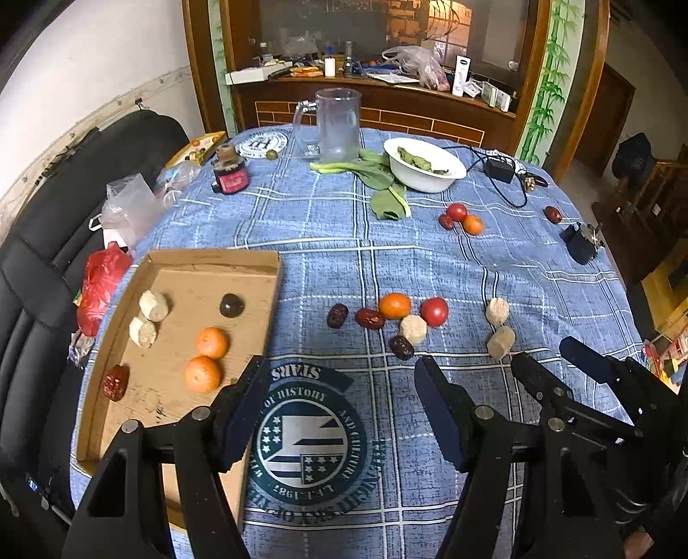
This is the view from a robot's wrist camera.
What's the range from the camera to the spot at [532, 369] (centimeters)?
approx. 12.4 centimetres
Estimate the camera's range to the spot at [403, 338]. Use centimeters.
approx. 25.4 centimetres
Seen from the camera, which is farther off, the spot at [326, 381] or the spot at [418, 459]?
the spot at [326, 381]
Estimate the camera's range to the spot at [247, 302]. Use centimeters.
approx. 28.9 centimetres
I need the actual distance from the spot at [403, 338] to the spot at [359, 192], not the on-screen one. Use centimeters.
approx. 26.2 centimetres
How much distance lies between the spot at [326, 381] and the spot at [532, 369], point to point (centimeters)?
approx. 18.0 centimetres
